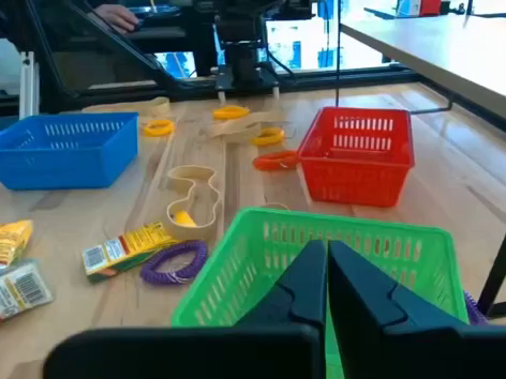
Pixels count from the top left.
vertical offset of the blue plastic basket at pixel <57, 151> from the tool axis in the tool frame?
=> 34 mm down.
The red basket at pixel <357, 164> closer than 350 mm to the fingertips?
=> Yes.
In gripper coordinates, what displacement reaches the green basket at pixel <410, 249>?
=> 68 mm right, 70 mm down and 121 mm forward.
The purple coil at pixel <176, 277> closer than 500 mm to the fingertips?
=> Yes.
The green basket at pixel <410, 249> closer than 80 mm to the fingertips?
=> No.
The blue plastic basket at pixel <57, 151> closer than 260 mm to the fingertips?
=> No.
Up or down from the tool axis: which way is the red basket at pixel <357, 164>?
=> Down.
